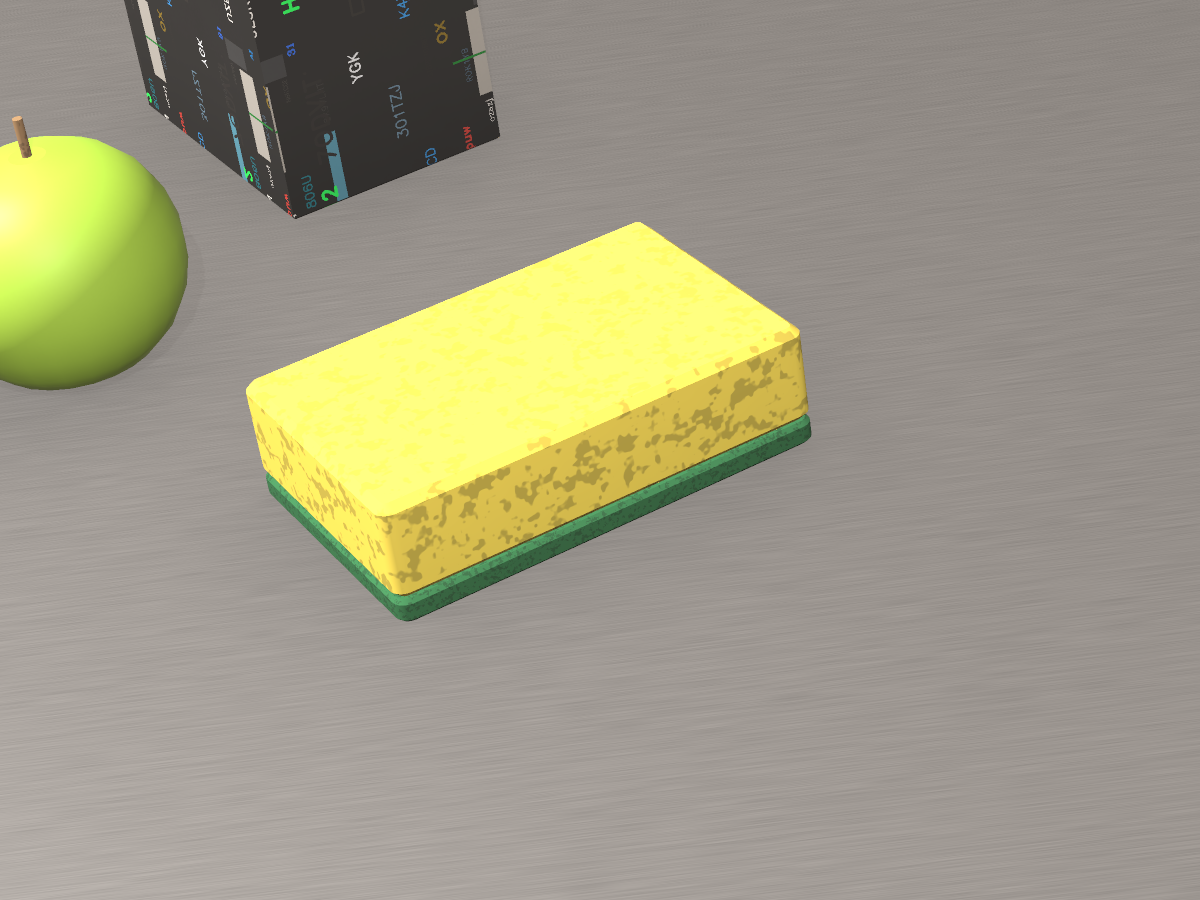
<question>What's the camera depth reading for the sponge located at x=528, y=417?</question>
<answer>Depth: 0.659 metres.</answer>
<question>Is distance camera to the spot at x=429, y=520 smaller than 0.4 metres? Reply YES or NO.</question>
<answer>NO.</answer>
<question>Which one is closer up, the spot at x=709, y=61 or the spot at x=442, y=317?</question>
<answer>That would be the spot at x=442, y=317.</answer>
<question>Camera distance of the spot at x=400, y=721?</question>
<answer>Estimated at 0.625 metres.</answer>
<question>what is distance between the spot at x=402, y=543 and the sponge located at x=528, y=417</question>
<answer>I get 0.041 metres.</answer>
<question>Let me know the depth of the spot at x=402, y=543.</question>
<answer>0.642 metres from the camera.</answer>
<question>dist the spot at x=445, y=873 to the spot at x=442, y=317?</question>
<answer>It's about 0.163 metres.</answer>
